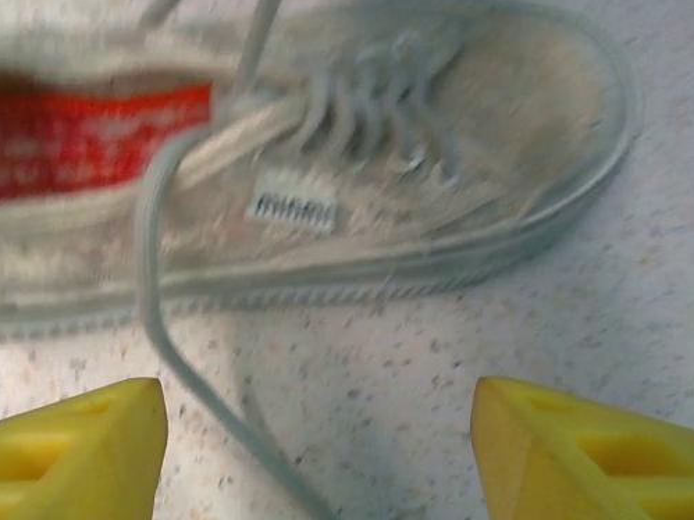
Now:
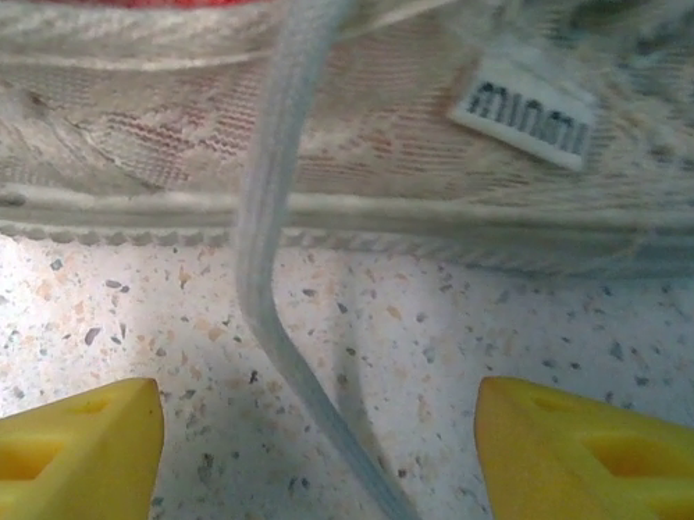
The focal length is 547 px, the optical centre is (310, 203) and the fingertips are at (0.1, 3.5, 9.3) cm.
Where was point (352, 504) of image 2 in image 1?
[266, 489]
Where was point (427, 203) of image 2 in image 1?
[251, 267]
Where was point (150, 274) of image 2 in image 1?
[99, 351]
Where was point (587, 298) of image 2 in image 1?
[407, 313]
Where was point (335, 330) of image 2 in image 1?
[234, 368]
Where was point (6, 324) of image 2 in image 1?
[0, 406]
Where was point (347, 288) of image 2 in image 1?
[237, 337]
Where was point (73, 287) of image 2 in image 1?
[45, 370]
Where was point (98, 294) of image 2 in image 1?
[64, 371]
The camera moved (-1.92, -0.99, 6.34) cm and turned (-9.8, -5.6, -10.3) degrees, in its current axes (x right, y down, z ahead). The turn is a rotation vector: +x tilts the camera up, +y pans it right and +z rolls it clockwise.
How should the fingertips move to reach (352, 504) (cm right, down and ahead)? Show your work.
Match in image 1: (266, 489)
Lens distortion: small
Corrected for the turn = (266, 489) rotated by (9.8, 5.6, 10.3) degrees = (282, 371)
Shift in y = 371 - 504 = -133 px
Pixels from centre = 371 - 203 = 168 px
Depth = (focal length × move down - pixels from centre × move ahead) / shift = (547 × (-0.99) - 168 × 6.34) / (-133) = (-541.53 - 1065.12) / (-133) = -1606.65 / (-133) = 12.1 cm
Right of the camera = (x - centre x) × depth / focal length = (352 - 310) × 12.1 / 547 = 0.9 cm
Down from the camera = (y - centre y) × depth / focal length = (504 - 203) × 12.1 / 547 = 6.7 cm
Offset = (right, down, depth) - fingertips = (0.9, 6.7, 12.1) - (0.1, 3.5, 9.3) = (0.8, 3.2, 2.8) cm
Between the fingers? no
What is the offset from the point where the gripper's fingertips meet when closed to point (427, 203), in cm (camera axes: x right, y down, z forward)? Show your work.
Match in image 1: (251, 267)
Lens distortion: small
Corrected for the turn = (251, 267) rotated by (9.8, 5.6, 10.3) degrees = (303, 167)
Shift in x = 303 - 427 = -124 px
Pixels from centre = 303 - 310 = -7 px
Depth = (focal length × move right - pixels from centre × move ahead) / shift = (547 × (-1.92) - (-7) × 6.34) / (-124) = (-1050.24 - (-44.38)) / (-124) = -1005.86 / (-124) = 8.1 cm
Right of the camera = (x - centre x) × depth / focal length = (427 - 310) × 8.1 / 547 = 1.7 cm
Down from the camera = (y - centre y) × depth / focal length = (203 - 203) × 8.1 / 547 = 0.0 cm
Offset = (right, down, depth) - fingertips = (1.7, 0.0, 8.1) - (0.1, 3.5, 9.3) = (1.6, -3.5, -1.2) cm
Between the fingers? no
